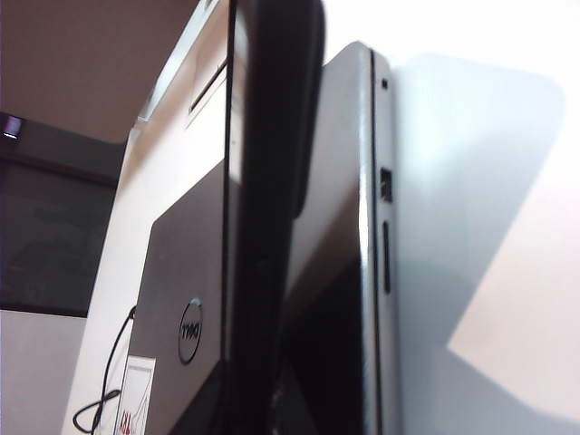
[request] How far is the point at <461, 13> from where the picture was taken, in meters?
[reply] about 0.138 m
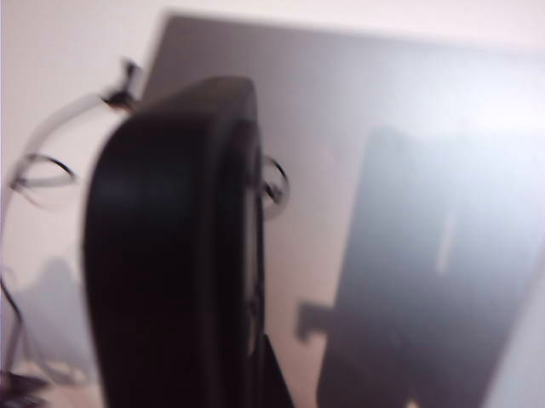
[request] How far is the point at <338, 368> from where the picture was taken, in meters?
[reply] about 0.224 m
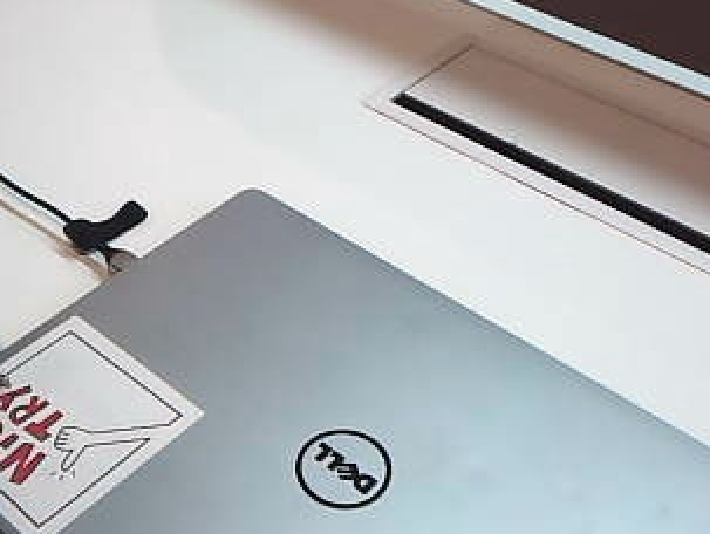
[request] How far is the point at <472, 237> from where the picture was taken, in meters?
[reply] about 0.597 m
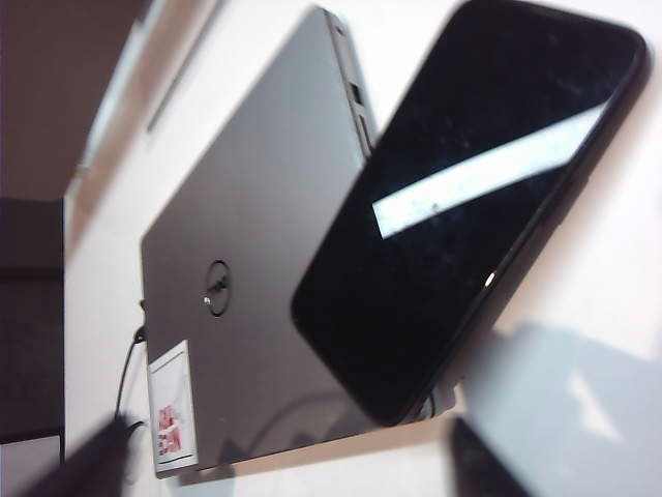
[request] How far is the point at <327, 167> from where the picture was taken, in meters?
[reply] about 0.247 m
